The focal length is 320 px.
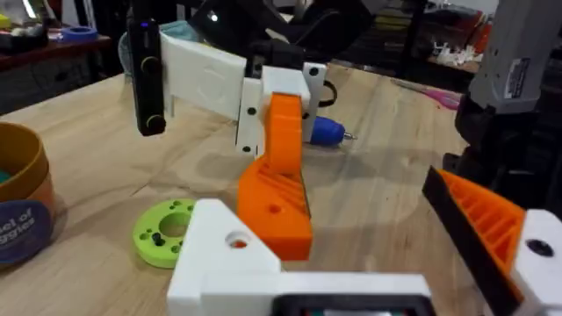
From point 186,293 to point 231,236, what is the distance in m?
0.025

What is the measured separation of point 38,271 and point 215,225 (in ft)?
0.995

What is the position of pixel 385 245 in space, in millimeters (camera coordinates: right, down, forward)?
(129, 102, 388)

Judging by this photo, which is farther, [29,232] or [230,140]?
[230,140]

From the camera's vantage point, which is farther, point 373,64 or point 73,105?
point 373,64

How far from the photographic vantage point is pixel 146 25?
24.8 cm

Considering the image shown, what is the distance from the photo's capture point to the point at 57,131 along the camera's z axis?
1.681ft

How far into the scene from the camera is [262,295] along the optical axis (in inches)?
3.16

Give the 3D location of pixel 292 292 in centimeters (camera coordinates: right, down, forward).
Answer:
(0.4, 3.3, 7.9)

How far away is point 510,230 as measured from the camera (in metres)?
0.117

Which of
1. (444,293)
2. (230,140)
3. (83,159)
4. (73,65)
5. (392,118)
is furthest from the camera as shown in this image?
(73,65)

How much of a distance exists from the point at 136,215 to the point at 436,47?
2.167 m

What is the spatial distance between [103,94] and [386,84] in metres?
0.688

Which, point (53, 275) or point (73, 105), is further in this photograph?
point (73, 105)

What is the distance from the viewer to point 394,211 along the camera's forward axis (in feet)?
1.450

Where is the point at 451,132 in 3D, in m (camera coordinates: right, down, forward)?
(0.360, -0.059, 0.664)

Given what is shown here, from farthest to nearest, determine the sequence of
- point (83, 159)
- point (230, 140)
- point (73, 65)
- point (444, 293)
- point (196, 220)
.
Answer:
point (73, 65), point (230, 140), point (83, 159), point (444, 293), point (196, 220)

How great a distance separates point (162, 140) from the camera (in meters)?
0.523

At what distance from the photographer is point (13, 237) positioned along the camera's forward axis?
0.950 ft

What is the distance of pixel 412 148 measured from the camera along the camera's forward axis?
0.594 metres

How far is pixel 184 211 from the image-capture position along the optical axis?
1.214 feet

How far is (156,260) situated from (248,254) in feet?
0.844

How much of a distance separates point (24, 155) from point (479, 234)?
416 mm
